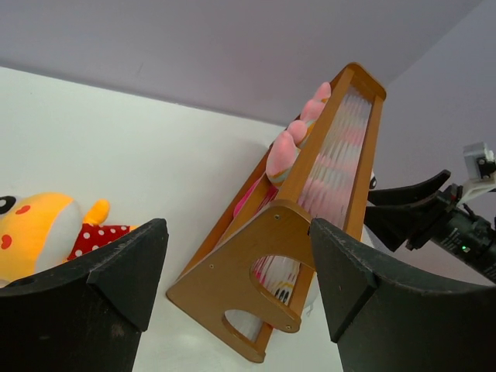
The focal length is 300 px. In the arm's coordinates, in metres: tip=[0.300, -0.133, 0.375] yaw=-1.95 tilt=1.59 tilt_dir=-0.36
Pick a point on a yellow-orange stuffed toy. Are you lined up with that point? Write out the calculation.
Yellow-orange stuffed toy: at (45, 230)
Going straight down, the gripper lands at: (97, 359)
Gap right in the image ~ -0.109 m
Gap up in the image ~ 0.108 m
Image right, in the arm's axes = (cos(yaw), sin(yaw)) = (cos(-1.95), sin(-1.95)) = (-0.370, -0.929)
Image up, in the arm's axes = (-sin(yaw), cos(yaw)) = (0.929, -0.370)
Move = gap right * image right + gap up * image up = -0.109 * (-0.370, -0.929) + 0.108 * (0.929, -0.370) = (0.141, 0.061) m
Target = tip + move = (0.300, -0.133) + (0.141, 0.061) = (0.441, -0.072) m
Distance to move = sqrt(0.141**2 + 0.061**2) = 0.154 m
Lined up (within 0.02 m)? 0.154 >= 0.02, so no
